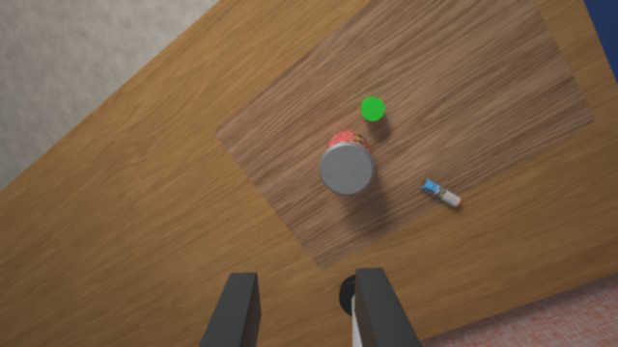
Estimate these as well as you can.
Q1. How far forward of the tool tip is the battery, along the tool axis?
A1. 33.2 centimetres

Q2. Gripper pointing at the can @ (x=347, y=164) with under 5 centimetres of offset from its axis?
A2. no

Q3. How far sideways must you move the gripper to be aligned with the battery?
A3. 22.1 centimetres to the right

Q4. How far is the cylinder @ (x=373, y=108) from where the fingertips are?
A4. 35.2 centimetres

